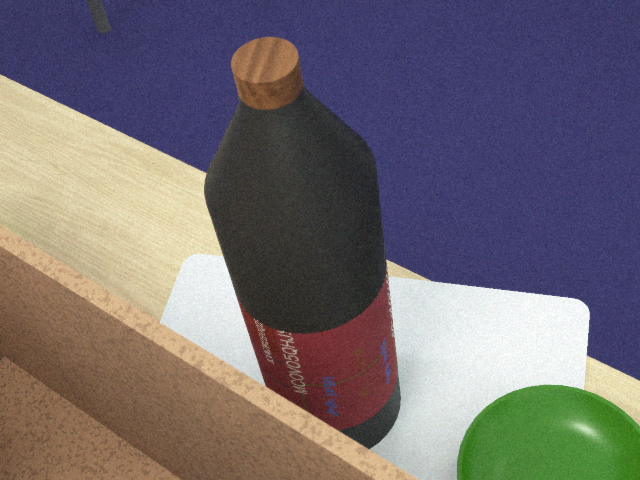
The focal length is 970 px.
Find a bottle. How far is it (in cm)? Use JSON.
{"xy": [306, 246], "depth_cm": 46.1}
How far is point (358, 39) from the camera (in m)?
1.890
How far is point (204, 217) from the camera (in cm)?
78.8
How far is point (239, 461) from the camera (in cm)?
51.2
